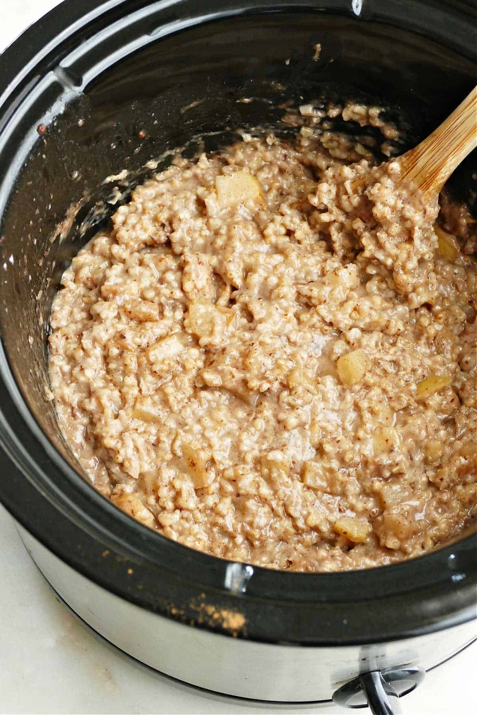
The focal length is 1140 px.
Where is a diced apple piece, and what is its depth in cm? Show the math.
Position in the image: (198, 465)
Edges: (187, 442), (206, 486)
Span in pixels = √((206 - 187)² + (486 - 442)²) = 48 px
Actual span ≈ 2.0 cm
Distance = focal length × actual span / span in pixels = 1140 × 2.0 / 48 = 47.5 cm
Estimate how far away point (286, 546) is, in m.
0.468
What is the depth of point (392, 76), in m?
0.512
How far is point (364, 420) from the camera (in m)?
0.486
